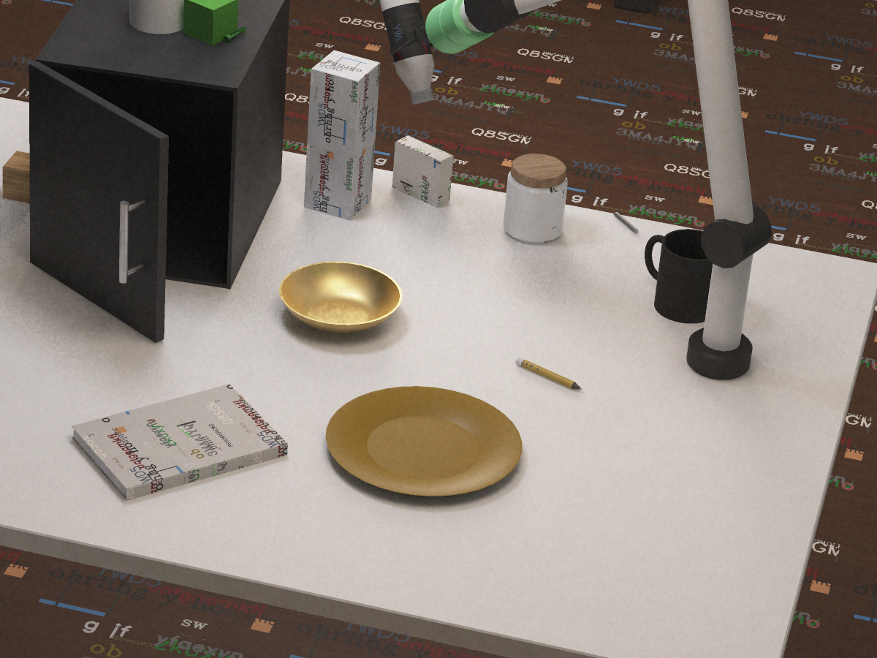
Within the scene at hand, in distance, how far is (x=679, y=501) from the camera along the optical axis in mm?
3328

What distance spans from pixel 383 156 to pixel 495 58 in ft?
1.752

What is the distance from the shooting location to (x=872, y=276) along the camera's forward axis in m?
3.822

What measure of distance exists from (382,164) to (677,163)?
1.966 ft

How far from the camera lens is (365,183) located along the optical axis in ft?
12.681

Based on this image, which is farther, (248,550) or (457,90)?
(457,90)

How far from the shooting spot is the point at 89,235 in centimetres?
356.8

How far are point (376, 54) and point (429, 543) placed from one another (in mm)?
2874

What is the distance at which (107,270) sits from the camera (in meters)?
3.565

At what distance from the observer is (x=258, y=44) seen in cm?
362.9

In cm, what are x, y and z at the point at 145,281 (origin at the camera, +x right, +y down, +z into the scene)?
(-36.7, -6.0, 351.3)

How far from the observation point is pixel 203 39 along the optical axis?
3624mm

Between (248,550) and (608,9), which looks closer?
(248,550)

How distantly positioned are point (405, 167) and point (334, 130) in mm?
156

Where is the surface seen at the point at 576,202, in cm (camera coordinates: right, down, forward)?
(27.0, -24.7, 547.4)

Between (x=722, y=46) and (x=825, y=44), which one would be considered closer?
(x=722, y=46)

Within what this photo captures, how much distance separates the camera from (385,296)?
364.7 centimetres
